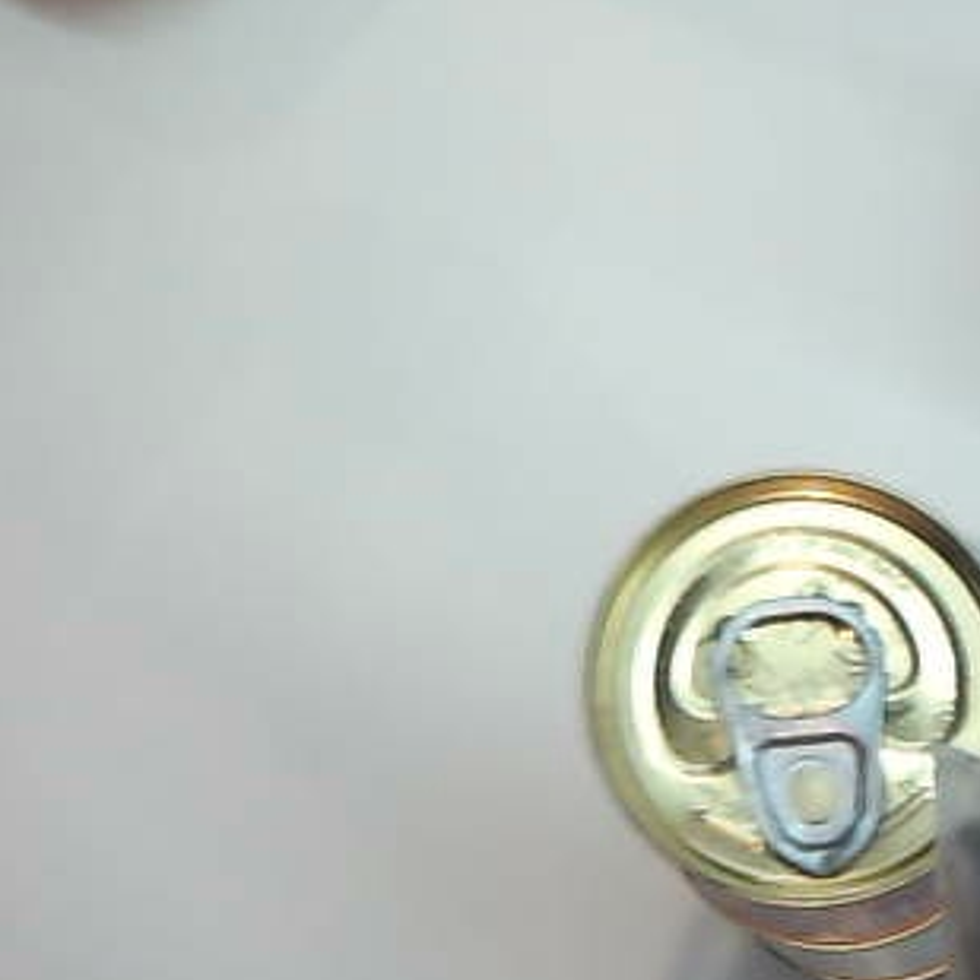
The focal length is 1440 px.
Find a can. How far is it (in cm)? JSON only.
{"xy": [797, 639], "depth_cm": 18.7}
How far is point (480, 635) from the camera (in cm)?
40.2
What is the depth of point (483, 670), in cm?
39.6
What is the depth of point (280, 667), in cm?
42.2
